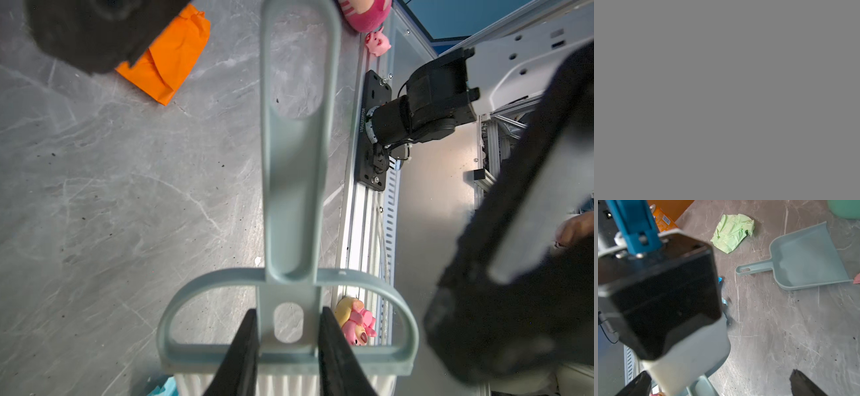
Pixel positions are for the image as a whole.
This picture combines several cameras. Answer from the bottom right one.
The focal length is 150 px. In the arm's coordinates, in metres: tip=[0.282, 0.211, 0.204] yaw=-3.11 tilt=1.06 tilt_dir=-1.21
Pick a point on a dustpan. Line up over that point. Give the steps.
Dustpan: at (809, 257)
Spot straight below the gripper: (776, 378)
Offset right in the picture: about 0.099 m
Offset up in the picture: about 0.196 m
Picture right, in the arm's axes = (cos(yaw), sin(yaw)) = (cos(-3.11), sin(-3.11)) = (-1.000, -0.032)
Picture up, in the arm's axes = (-sin(yaw), cos(yaw)) = (0.032, -1.000)
Move = offset right * picture right + offset up * picture up = 0.099 * (-1.000, -0.032) + 0.196 * (0.032, -1.000) = (-0.093, -0.199) m
New position = tip + move = (0.282, 0.211) + (-0.093, -0.199) = (0.189, 0.012) m
Distance to move = sqrt((-0.093)^2 + (-0.199)^2) = 0.220 m
Already lined up (within 0.02 m)? 0.220 >= 0.02, so no
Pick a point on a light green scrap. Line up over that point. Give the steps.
Light green scrap: at (732, 232)
Spot straight below the gripper: (776, 378)
Offset right in the picture: about -0.051 m
Offset up in the picture: about 0.332 m
Picture right, in the arm's axes = (cos(yaw), sin(yaw)) = (cos(-3.11), sin(-3.11)) = (-1.000, -0.032)
Picture up, in the arm's axes = (-sin(yaw), cos(yaw)) = (0.032, -1.000)
Move = offset right * picture right + offset up * picture up = -0.051 * (-1.000, -0.032) + 0.332 * (0.032, -1.000) = (0.062, -0.330) m
New position = tip + move = (0.282, 0.211) + (0.062, -0.330) = (0.344, -0.119) m
Distance to move = sqrt(0.062^2 + (-0.330)^2) = 0.336 m
Already lined up (within 0.02 m)? 0.336 >= 0.02, so no
